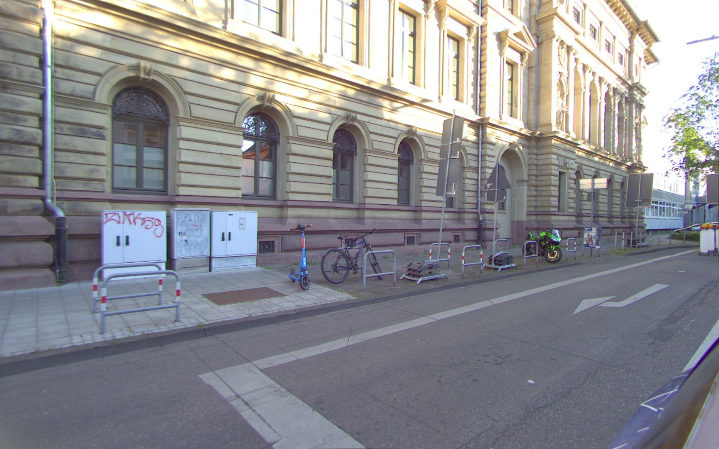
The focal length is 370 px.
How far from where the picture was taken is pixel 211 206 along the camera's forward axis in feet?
30.5

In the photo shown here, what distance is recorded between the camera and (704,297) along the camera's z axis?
736 centimetres

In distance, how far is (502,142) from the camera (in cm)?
1787

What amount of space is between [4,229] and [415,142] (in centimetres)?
1221

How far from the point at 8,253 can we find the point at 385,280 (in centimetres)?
704

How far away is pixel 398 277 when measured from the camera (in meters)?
8.72

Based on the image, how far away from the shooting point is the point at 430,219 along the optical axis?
1482 cm

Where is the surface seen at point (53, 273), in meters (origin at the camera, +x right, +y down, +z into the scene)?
(-5.62, 0.96, 6.94)

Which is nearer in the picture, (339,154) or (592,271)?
(592,271)

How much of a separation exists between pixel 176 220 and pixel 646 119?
40656 mm

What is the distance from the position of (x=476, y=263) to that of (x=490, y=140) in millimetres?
7863

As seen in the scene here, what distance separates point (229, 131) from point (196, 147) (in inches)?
38.0

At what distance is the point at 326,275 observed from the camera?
25.5ft

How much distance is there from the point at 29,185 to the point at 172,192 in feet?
8.94

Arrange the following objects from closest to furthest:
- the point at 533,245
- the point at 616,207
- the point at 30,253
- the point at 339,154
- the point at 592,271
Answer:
the point at 30,253 → the point at 592,271 → the point at 533,245 → the point at 339,154 → the point at 616,207

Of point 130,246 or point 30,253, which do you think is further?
point 130,246

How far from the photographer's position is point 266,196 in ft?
35.8

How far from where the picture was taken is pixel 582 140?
21.0 m

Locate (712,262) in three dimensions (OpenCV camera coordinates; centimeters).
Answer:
(1305, 146, 1354)

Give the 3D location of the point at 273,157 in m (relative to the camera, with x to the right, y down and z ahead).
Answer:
(-2.42, -1.80, 11.10)

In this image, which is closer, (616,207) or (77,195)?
(77,195)

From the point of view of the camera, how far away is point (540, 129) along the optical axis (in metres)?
19.3

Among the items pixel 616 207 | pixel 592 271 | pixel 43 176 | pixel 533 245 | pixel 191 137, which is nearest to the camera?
pixel 43 176
